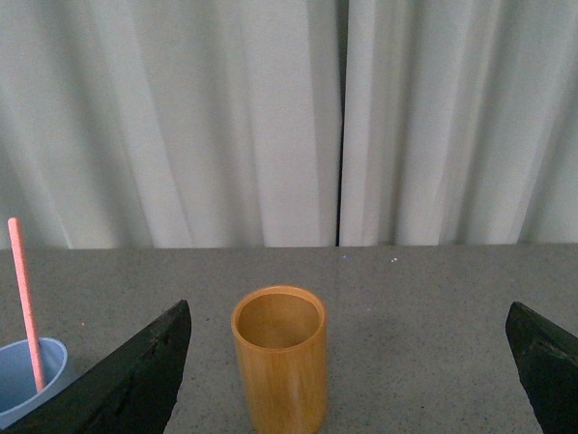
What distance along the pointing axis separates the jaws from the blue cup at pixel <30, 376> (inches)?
6.4 inches

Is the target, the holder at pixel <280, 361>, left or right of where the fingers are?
left

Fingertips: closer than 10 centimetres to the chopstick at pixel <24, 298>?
no

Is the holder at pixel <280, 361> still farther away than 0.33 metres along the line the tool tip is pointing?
no

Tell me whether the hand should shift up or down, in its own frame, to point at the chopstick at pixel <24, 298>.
down

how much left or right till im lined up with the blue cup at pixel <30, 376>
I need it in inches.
10.7 inches to the left

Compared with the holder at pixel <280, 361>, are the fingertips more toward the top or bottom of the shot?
top

